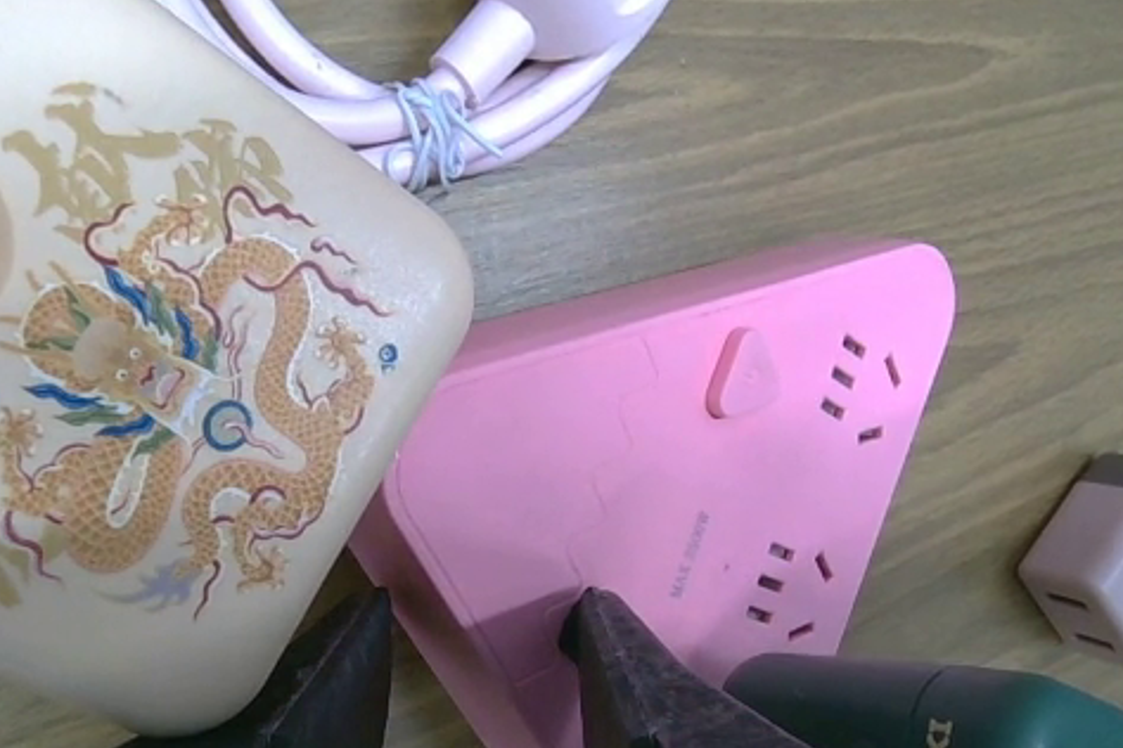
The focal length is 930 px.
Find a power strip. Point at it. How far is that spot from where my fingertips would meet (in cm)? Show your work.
Where the fingertips would meet: pixel (481, 606), depth ~ 14.9 cm
Power strip: pixel (683, 443), depth ~ 15.6 cm
Ahead = object depth - fingertip depth = 15.6 - 14.9 = 0.7 cm
Right of the fingertips ~ 3.4 cm
Down from the fingertips ~ -2.7 cm
Distance = sqrt(ahead**2 + right**2 + down**2) = sqrt(0.7**2 + 3.4**2 + (-2.7)**2) = 4.4 cm
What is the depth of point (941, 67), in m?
0.221
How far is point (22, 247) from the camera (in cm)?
7.5
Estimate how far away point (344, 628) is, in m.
0.123
